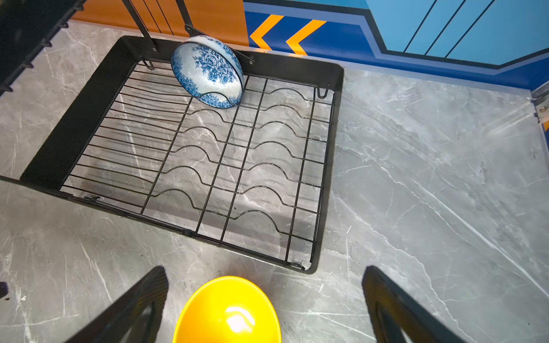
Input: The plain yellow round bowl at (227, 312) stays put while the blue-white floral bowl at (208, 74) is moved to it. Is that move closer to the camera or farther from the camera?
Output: Closer.
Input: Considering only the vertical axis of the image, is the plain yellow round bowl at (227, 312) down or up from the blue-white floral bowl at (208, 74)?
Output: Down.
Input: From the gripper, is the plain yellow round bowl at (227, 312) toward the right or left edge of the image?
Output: Left.
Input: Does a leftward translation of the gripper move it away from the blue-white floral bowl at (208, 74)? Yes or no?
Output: No.
